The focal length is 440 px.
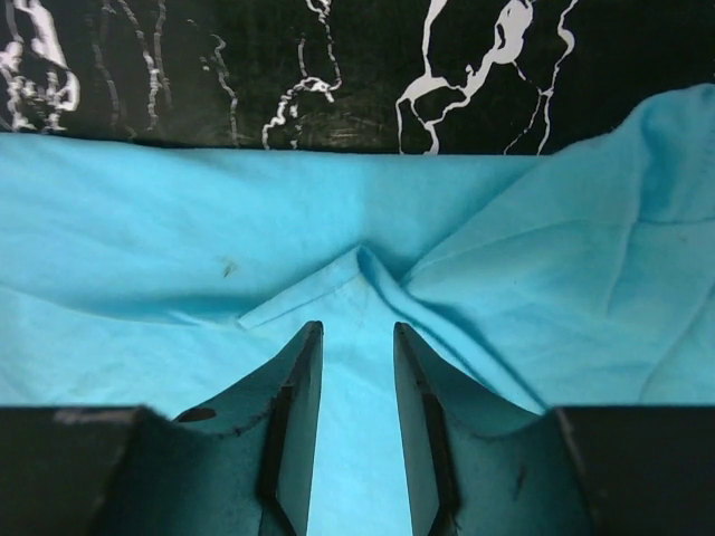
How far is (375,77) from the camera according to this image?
169 mm

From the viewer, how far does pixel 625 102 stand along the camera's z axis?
0.144 m

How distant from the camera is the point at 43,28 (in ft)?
0.697

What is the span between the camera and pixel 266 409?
7.6cm

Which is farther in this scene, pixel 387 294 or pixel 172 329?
pixel 172 329

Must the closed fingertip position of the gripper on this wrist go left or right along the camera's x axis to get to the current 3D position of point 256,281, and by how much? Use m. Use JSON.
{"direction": "left", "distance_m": 0.052}

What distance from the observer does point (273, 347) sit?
23.8 centimetres

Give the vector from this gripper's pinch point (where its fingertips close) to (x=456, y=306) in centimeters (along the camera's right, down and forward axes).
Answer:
(4.2, -0.5, 3.6)

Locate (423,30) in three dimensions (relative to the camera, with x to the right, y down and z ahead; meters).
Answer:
(0.022, -0.087, 0.157)

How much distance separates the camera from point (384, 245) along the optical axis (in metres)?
0.191

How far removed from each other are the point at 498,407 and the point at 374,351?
0.453 ft

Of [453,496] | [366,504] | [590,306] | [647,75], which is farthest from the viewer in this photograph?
[366,504]

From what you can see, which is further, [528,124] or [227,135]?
[227,135]

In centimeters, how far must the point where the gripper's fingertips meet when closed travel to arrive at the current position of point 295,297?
7.3

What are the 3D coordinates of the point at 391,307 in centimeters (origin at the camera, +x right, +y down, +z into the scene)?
(1.3, 1.6, 19.6)

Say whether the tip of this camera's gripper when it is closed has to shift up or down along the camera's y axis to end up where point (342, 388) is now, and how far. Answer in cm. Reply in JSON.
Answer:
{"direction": "down", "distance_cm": 4.1}

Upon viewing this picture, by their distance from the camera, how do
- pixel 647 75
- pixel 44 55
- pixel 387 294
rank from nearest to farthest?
1. pixel 647 75
2. pixel 387 294
3. pixel 44 55

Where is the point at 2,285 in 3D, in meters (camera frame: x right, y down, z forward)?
(-0.256, 0.009, 0.308)

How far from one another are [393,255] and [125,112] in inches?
5.96

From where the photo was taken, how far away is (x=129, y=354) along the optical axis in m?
0.288

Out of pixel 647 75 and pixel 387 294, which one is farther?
pixel 387 294

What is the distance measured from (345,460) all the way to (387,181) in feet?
0.541

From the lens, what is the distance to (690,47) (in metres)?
0.133

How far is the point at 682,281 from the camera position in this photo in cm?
15.7

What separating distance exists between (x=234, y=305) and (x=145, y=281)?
0.199 feet

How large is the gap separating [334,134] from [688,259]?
14.2cm

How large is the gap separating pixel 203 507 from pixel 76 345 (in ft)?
1.029
